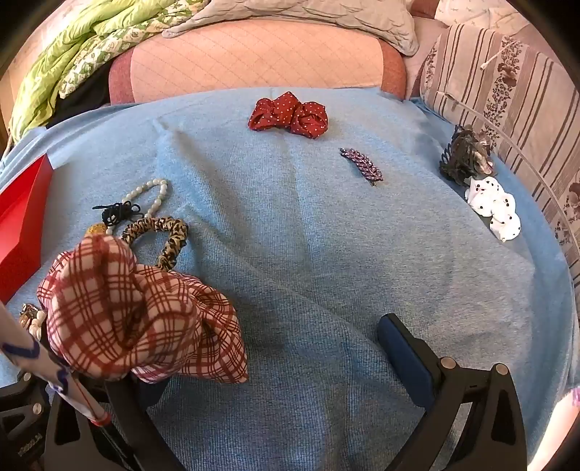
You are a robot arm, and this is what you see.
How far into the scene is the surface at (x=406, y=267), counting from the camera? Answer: Looks like 5.2 in.
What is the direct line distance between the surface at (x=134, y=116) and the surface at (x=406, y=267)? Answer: Roughly 18.1 in in a straight line.
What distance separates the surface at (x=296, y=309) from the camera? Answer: Its depth is about 4.1 in.
